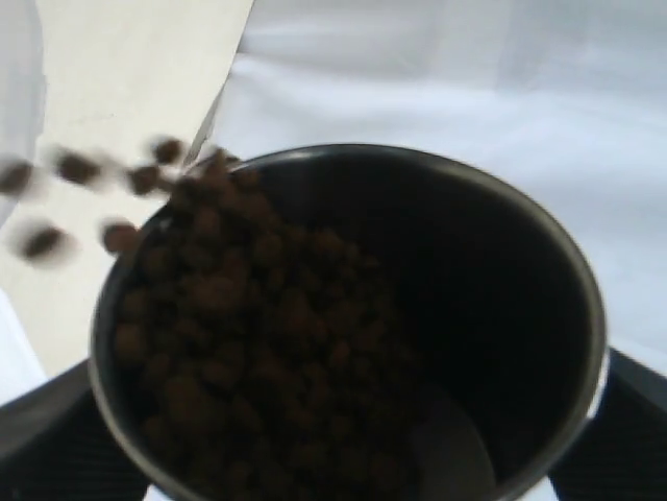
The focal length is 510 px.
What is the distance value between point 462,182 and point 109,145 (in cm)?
37.9

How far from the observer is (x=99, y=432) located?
79 millimetres

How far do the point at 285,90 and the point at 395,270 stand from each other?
502mm

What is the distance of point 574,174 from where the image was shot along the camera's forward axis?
52.2 cm

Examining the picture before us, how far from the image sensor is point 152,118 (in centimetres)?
47.0

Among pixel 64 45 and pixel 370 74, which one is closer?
pixel 64 45

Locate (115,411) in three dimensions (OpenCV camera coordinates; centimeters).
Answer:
(-3.0, 2.5, 7.0)

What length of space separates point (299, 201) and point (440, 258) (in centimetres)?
3.4

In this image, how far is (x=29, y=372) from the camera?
1.262 ft

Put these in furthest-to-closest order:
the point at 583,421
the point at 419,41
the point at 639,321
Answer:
the point at 419,41
the point at 639,321
the point at 583,421

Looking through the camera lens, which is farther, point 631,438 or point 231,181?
point 231,181

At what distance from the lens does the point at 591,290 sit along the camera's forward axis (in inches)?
3.27

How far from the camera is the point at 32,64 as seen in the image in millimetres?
325

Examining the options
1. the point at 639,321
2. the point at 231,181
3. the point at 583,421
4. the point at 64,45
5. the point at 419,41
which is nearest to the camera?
the point at 583,421

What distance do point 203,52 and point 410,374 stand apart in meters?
0.515

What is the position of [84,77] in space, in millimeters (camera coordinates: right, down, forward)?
(-179, -110, 374)

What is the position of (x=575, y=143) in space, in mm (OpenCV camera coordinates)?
(247, -88, 527)

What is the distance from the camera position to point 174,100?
499 mm

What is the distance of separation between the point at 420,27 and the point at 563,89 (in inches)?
6.55

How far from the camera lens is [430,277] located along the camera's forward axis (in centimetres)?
11.9

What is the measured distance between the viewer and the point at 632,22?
0.537 m

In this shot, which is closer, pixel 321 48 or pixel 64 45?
pixel 64 45

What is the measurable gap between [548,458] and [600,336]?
2.6 centimetres
